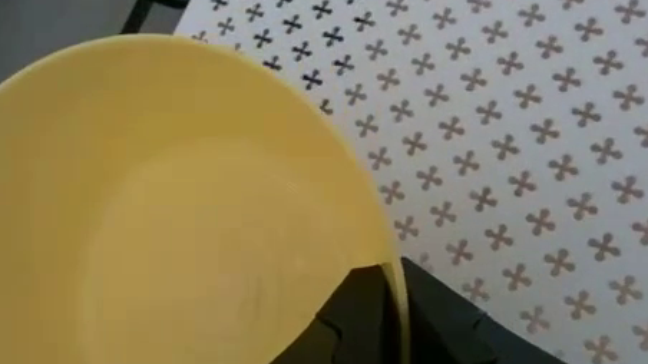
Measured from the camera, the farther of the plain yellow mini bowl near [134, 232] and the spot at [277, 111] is the plain yellow mini bowl near [134, 232].
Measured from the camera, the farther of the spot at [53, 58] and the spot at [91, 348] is the spot at [91, 348].
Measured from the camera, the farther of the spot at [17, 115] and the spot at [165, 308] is the spot at [165, 308].
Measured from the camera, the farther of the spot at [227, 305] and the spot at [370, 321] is the spot at [227, 305].
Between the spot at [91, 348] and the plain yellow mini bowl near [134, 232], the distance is 39 mm.
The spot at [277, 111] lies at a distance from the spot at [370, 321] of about 61 mm.
